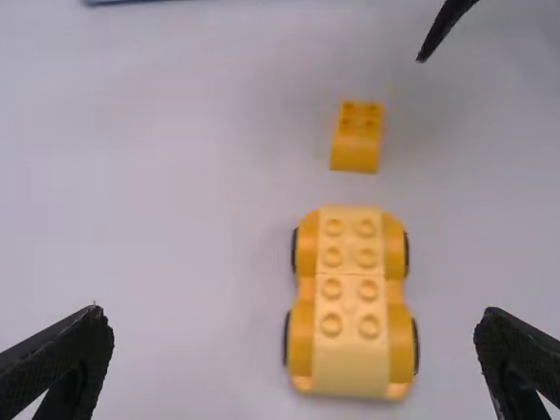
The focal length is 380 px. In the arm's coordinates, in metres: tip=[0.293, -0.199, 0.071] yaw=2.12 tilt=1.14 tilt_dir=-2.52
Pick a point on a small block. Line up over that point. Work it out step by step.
Small block: at (356, 140)
Spot straight below the gripper: (323, 395)
Offset right in the image ≈ 0.031 m
Offset up in the image ≈ 0.146 m
Image right, in the arm's axes = (cos(yaw), sin(yaw)) = (cos(2.12), sin(2.12)) = (-0.522, 0.853)
Image up, in the arm's axes = (-sin(yaw), cos(yaw)) = (-0.853, -0.522)
Move = offset right · image right + offset up · image up = 0.031 · (-0.522, 0.853) + 0.146 · (-0.853, -0.522) = (-0.141, -0.050) m
New position = tip + move = (0.293, -0.199) + (-0.141, -0.050) = (0.152, -0.249) m
Distance to move = √((-0.141)² + (-0.050)²) = 0.150 m
Lined up before moving (within 0.02 m)? 0.150 ≥ 0.02, so no
